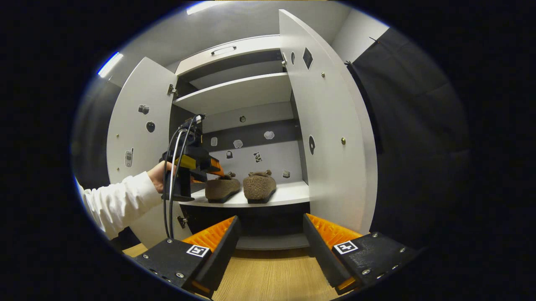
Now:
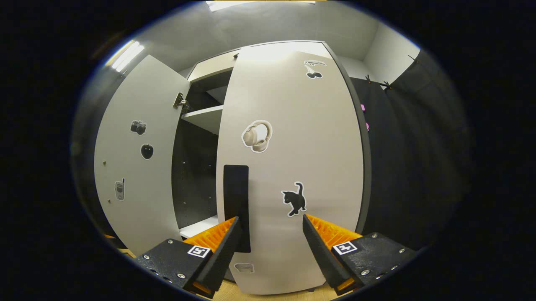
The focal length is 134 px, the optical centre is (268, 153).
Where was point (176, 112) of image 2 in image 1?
[169, 98]
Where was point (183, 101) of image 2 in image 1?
[174, 90]
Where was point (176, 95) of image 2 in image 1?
[168, 86]
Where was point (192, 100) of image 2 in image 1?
[180, 89]
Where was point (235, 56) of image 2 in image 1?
[212, 52]
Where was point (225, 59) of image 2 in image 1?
[203, 55]
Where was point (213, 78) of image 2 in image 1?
[195, 71]
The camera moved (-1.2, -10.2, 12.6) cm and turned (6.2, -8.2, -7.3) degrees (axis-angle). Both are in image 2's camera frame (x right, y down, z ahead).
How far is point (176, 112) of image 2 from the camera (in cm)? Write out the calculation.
Same point in image 1: (169, 98)
Lens distortion: too large to triangulate
Estimated depth: about 32.5 cm
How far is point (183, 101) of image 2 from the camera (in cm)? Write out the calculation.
Same point in image 1: (174, 90)
Lens distortion: too large to triangulate
Estimated depth: about 33.9 cm
